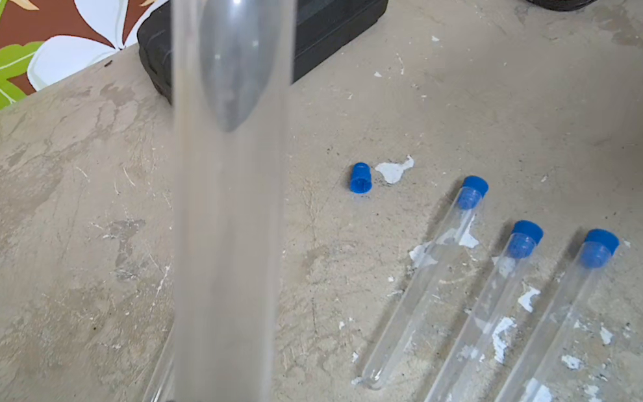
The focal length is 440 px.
the surface at x=545, y=390 compared to the surface at x=512, y=214, nearer - the surface at x=545, y=390
which nearer the surface at x=165, y=373 vs the surface at x=510, y=122 - the surface at x=165, y=373
farther item, the surface at x=44, y=284 vs the surface at x=608, y=149 - the surface at x=608, y=149
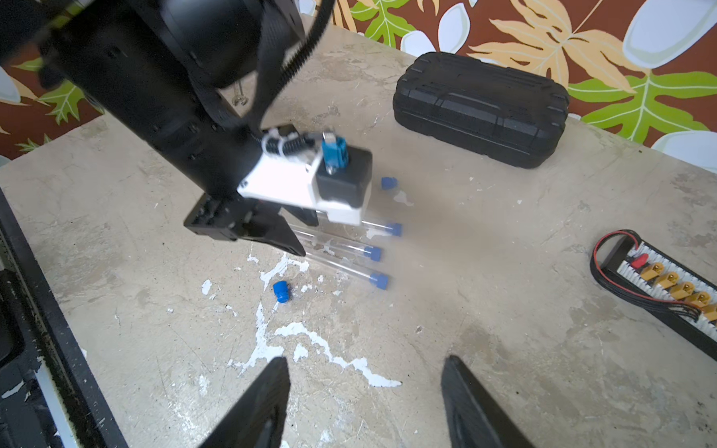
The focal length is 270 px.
the surface at x=606, y=269 compared to the surface at x=475, y=436, nearer - the surface at x=475, y=436
which nearer the surface at x=396, y=114 vs the surface at x=164, y=109 - the surface at x=164, y=109
farther item, the surface at x=183, y=144 vs the surface at x=578, y=122 - the surface at x=578, y=122
